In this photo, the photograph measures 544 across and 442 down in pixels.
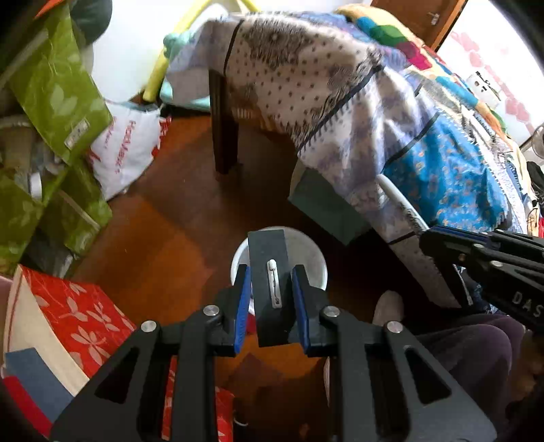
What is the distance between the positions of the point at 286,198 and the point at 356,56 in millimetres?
496

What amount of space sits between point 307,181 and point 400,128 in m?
0.340

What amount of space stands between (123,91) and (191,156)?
0.463 meters

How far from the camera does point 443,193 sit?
22.3cm

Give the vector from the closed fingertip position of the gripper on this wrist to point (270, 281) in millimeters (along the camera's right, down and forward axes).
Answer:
(-1, 1, -14)

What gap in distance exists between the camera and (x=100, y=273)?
0.457 metres

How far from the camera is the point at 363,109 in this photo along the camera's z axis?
0.211m

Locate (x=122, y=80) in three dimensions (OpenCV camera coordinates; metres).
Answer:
(-0.594, -0.553, 0.524)

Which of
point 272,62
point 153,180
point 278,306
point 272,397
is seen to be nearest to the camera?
point 278,306

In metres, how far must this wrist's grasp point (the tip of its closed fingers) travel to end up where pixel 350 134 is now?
0.203

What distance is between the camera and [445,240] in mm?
101

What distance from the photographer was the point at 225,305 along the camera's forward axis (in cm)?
8.4

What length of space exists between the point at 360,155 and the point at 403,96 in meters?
0.108

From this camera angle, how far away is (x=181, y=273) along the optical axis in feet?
1.691

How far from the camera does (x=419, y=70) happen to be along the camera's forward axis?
354mm

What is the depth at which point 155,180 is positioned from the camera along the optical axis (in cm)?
59.7

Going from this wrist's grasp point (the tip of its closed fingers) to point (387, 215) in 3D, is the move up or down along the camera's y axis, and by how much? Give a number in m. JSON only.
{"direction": "up", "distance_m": 0.041}

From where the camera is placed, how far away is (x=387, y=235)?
1.007 ft

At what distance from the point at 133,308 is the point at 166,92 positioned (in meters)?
0.743

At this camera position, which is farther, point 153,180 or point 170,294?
point 153,180

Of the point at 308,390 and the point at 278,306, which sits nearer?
the point at 278,306

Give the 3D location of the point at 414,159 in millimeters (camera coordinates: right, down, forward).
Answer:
(194, -82, 229)

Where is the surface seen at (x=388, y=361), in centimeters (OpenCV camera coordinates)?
(4.1, 4.9, 5.2)

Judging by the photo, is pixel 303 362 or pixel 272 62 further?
pixel 303 362

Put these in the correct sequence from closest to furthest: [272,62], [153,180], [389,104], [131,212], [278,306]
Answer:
[278,306]
[389,104]
[272,62]
[131,212]
[153,180]

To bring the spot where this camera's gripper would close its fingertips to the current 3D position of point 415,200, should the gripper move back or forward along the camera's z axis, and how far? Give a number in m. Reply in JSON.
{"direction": "forward", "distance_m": 0.120}

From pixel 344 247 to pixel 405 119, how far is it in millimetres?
465
